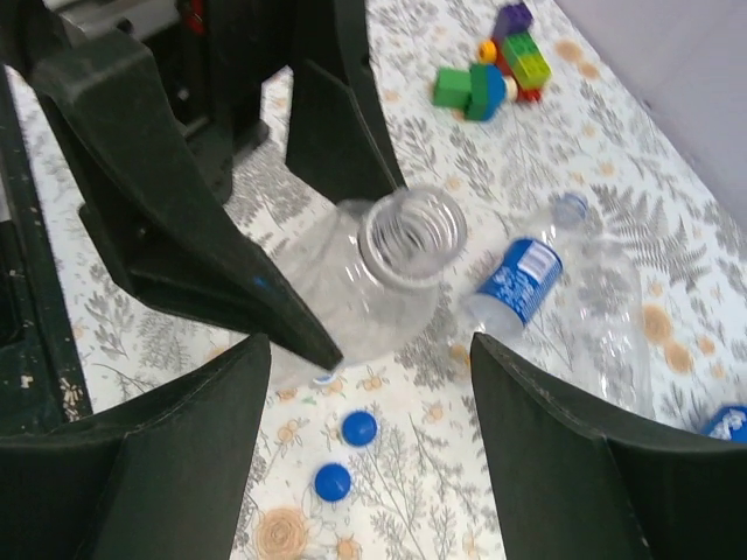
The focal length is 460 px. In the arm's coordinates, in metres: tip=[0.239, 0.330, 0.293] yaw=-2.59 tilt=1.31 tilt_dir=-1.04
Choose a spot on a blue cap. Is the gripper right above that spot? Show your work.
Blue cap: pixel (333, 477)
Going straight down, the gripper lands at: (364, 361)
Error right in the picture ≈ -0.004 m
Error up in the picture ≈ -0.030 m
Picture right, in the arm's axes = (cos(yaw), sin(yaw)) = (cos(-2.59), sin(-2.59)) = (-0.852, -0.524)
Picture up, in the arm's axes = (-sin(yaw), cos(yaw)) = (0.524, -0.852)
Move = error right × picture right + error up × picture up = -0.004 × (-0.852, -0.524) + (-0.030) × (0.524, -0.852) = (-0.012, 0.028) m
Goal = tip + move = (0.239, 0.330) + (-0.012, 0.028) = (0.227, 0.358) m
Length of the move = √((-0.012)² + 0.028²) = 0.030 m
Lined up (within 0.02 m)? 0.030 ≥ 0.02, so no
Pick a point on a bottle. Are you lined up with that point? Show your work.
Bottle: pixel (367, 267)
Going straight down, the gripper lands at: (364, 361)
Error right in the picture ≈ -0.002 m
Error up in the picture ≈ 0.022 m
Picture right, in the arm's axes = (cos(yaw), sin(yaw)) = (cos(-2.59), sin(-2.59)) = (-0.852, -0.524)
Picture up, in the arm's axes = (-sin(yaw), cos(yaw)) = (0.524, -0.852)
Move = error right × picture right + error up × picture up = -0.002 × (-0.852, -0.524) + 0.022 × (0.524, -0.852) = (0.013, -0.018) m
Goal = tip + move = (0.239, 0.330) + (0.013, -0.018) = (0.252, 0.312) m
Length of the move = √(0.013² + (-0.018)²) = 0.022 m
Lined up (within 0.02 m)? 0.022 ≥ 0.02, so no
